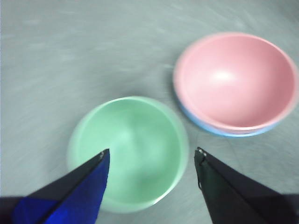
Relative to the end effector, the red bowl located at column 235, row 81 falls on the right.
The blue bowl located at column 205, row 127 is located 20.7 centimeters from the end effector's fingertips.
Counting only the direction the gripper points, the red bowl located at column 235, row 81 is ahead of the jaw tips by 25.3 centimeters.
